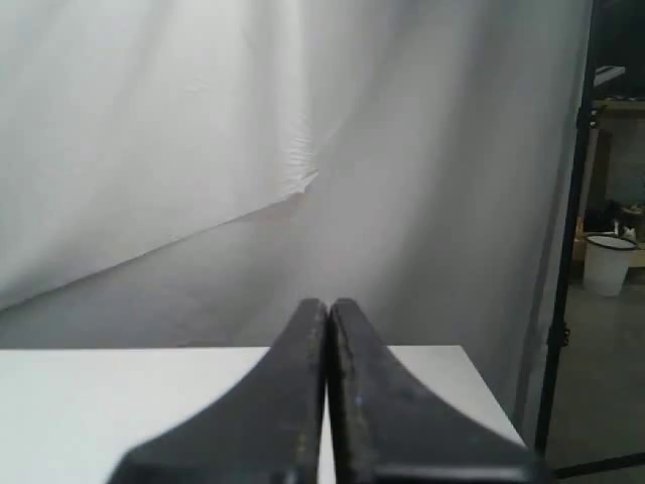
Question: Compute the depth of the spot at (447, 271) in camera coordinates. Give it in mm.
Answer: 996 millimetres

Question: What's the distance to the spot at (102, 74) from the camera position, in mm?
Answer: 820 millimetres

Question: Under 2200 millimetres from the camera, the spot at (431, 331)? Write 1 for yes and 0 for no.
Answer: 1

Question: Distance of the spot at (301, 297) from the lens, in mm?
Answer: 990 millimetres

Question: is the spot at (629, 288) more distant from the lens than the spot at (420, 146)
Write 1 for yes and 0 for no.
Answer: 1

